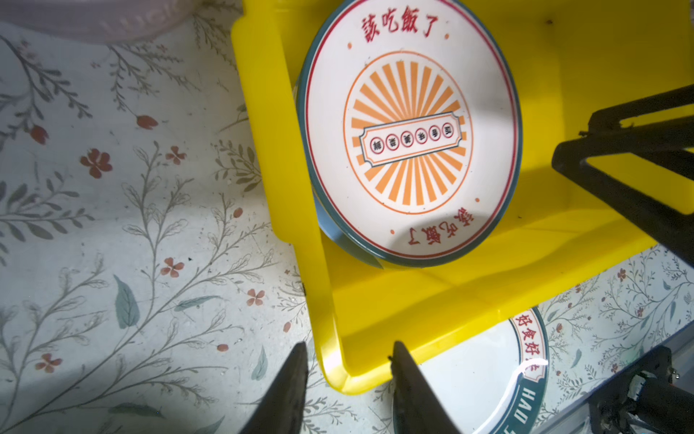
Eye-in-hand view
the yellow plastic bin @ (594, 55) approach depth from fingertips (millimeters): 240
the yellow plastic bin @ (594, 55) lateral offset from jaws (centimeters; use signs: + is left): -27
